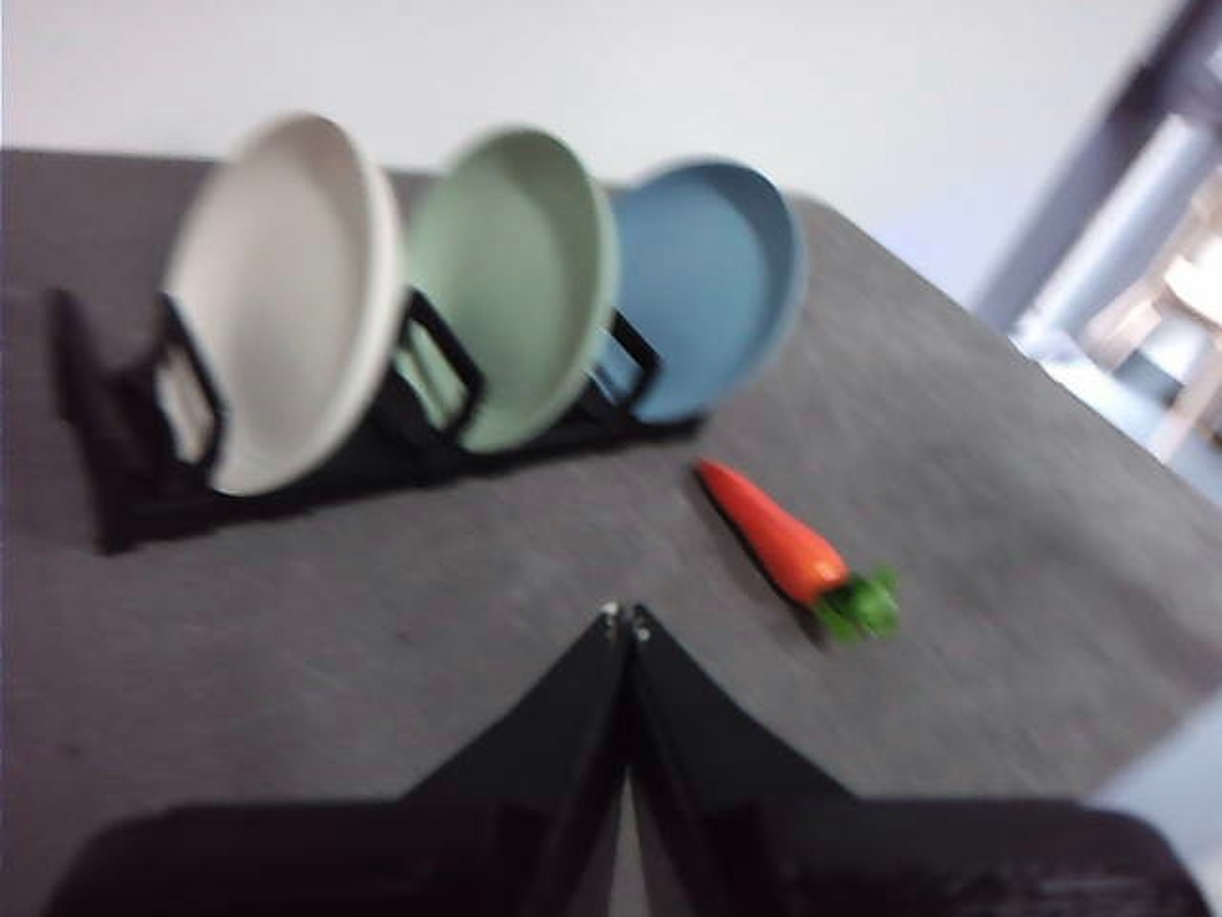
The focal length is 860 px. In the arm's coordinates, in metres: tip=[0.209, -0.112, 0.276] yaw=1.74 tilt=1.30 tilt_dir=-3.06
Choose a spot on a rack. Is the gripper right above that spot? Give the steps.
Rack: pixel (155, 495)
Going straight down, the gripper lands: below the image
Error right in the image ≈ -0.170 m
Error up in the image ≈ 0.249 m
Image right, in the arm's axes = (cos(yaw), sin(yaw)) = (cos(1.74), sin(1.74)) = (-0.168, 0.986)
Image up, in the arm's axes = (-sin(yaw), cos(yaw)) = (-0.986, -0.168)
Move = error right × image right + error up × image up = -0.170 × (-0.168, 0.986) + 0.249 × (-0.986, -0.168) = (-0.217, -0.209) m
Goal = tip + move = (0.209, -0.112) + (-0.217, -0.209) = (-0.008, -0.321) m
Distance to move = √((-0.217)² + (-0.209)²) = 0.301 m
Lined up (within 0.02 m)? 0.301 ≥ 0.02, so no
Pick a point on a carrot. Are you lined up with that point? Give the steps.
Carrot: pixel (854, 606)
Going straight down, the gripper lands: below the image
Error right in the image ≈ 0.220 m
Error up in the image ≈ 0.281 m
Image right, in the arm's axes = (cos(yaw), sin(yaw)) = (cos(1.74), sin(1.74)) = (-0.168, 0.986)
Image up, in the arm's axes = (-sin(yaw), cos(yaw)) = (-0.986, -0.168)
Move = error right × image right + error up × image up = 0.220 × (-0.168, 0.986) + 0.281 × (-0.986, -0.168) = (-0.314, 0.170) m
Goal = tip + move = (0.209, -0.112) + (-0.314, 0.170) = (-0.105, 0.058) m
Distance to move = √((-0.314)² + 0.170²) = 0.357 m
Lined up (within 0.02 m)? 0.357 ≥ 0.02, so no
